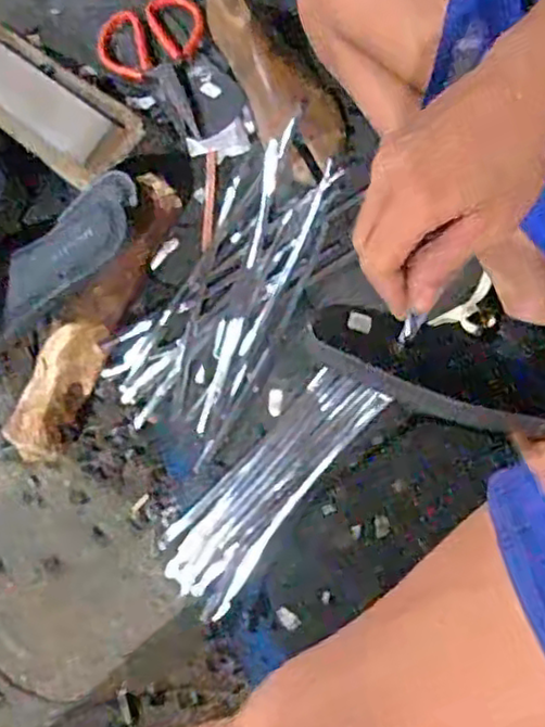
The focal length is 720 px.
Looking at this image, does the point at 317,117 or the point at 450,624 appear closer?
the point at 450,624

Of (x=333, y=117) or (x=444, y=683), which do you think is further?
(x=333, y=117)

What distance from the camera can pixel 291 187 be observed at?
2.236 feet

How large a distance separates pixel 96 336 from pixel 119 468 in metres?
0.124

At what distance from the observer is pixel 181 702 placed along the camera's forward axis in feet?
2.110

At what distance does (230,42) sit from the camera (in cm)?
68.6

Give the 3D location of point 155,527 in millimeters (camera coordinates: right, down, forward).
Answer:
(-98, 139, 675)

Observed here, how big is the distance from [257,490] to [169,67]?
1.400 ft

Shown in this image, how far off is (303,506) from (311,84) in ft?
1.285

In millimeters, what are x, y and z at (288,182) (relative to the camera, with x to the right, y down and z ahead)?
(15, -174, 682)

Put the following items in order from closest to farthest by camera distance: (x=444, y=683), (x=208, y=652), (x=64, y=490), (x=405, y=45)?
(x=444, y=683)
(x=405, y=45)
(x=208, y=652)
(x=64, y=490)

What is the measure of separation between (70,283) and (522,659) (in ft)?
1.558

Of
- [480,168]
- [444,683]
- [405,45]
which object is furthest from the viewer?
[405,45]

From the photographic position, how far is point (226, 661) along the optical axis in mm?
634

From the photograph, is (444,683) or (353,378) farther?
(353,378)

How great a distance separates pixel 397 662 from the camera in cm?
48.6

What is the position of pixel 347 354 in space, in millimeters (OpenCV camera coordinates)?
(69, -10, 654)

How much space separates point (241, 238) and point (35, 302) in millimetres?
192

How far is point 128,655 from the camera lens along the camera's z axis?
66.3 cm

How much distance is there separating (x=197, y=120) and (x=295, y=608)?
45.1 centimetres

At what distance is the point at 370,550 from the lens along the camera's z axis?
62.1 cm

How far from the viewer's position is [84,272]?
0.679m

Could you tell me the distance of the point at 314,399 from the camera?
652 mm
